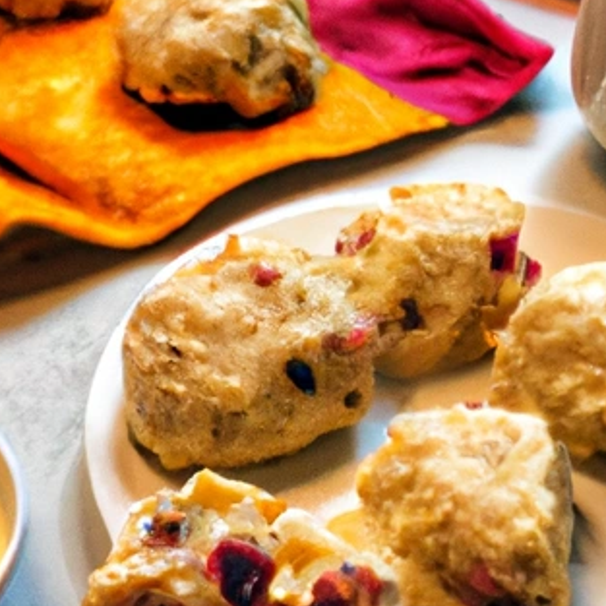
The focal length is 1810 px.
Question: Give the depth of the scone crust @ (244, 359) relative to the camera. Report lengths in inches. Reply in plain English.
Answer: The scone crust @ (244, 359) lies at roughly 19.0 in from the camera.

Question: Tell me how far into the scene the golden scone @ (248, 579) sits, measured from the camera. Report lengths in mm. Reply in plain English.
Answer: From where the picture was taken, the golden scone @ (248, 579) is about 428 mm away.

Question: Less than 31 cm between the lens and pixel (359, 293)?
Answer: no

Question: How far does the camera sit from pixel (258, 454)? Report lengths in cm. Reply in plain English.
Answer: Pixel (258, 454) sits 48.4 cm from the camera.

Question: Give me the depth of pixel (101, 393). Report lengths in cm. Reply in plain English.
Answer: The camera sees pixel (101, 393) at a depth of 49.7 cm.

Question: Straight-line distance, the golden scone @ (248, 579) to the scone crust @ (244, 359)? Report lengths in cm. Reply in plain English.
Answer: Going straight from the golden scone @ (248, 579) to the scone crust @ (244, 359) covers 7.4 cm.

